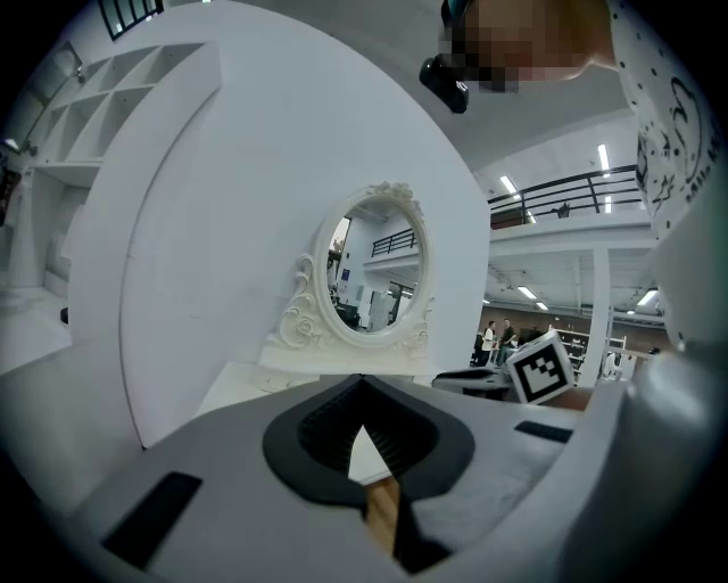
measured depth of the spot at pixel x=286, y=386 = 16.6 inches
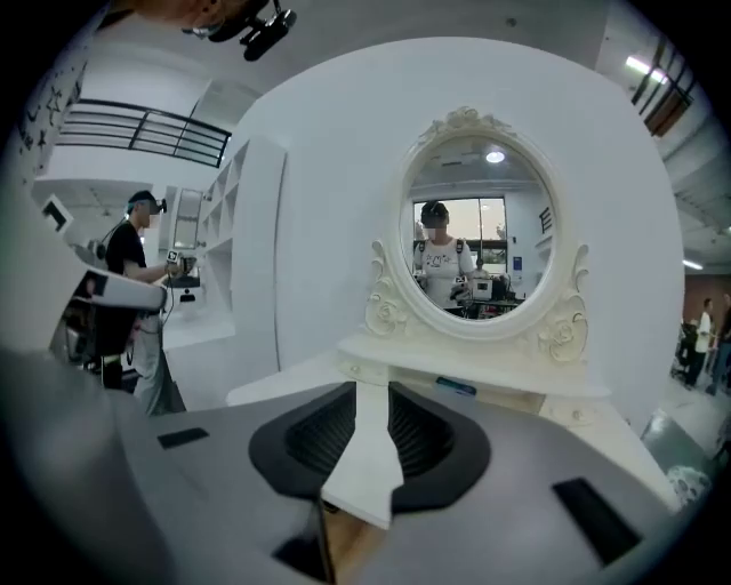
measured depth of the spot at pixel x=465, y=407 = 12.8 inches
